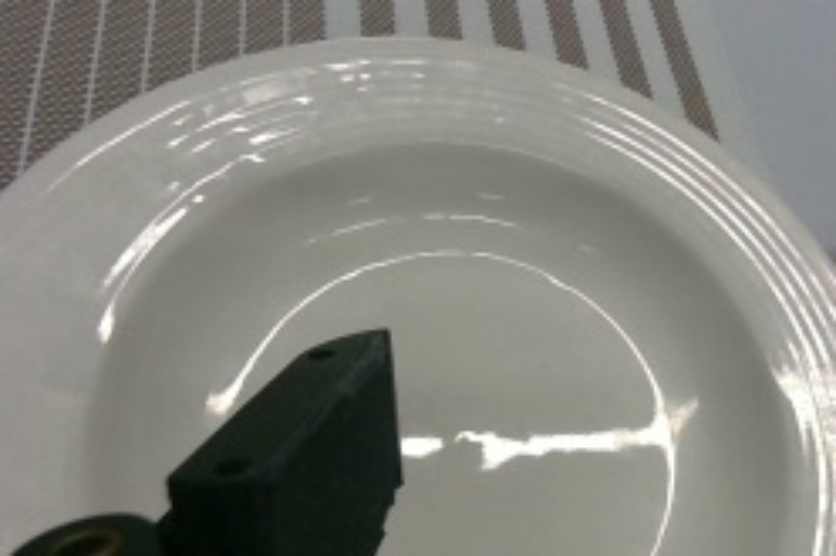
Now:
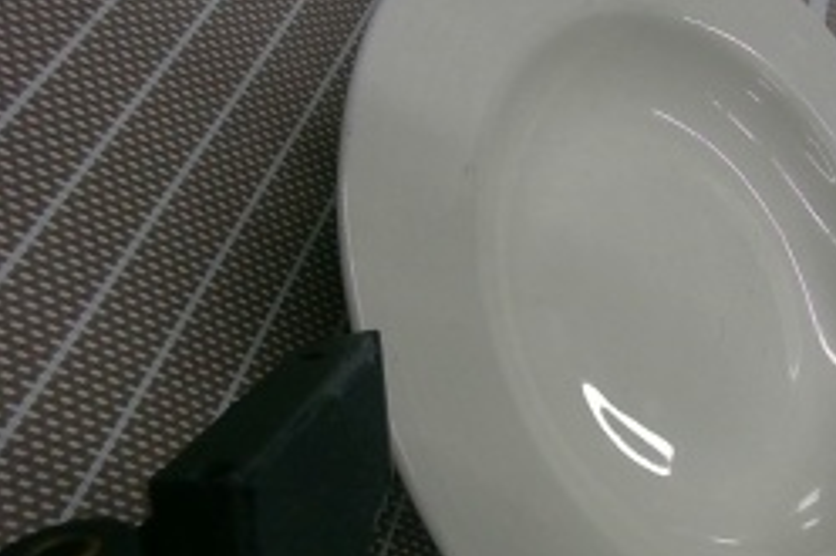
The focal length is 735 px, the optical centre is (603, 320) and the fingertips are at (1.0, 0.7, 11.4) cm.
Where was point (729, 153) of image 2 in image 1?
[501, 249]
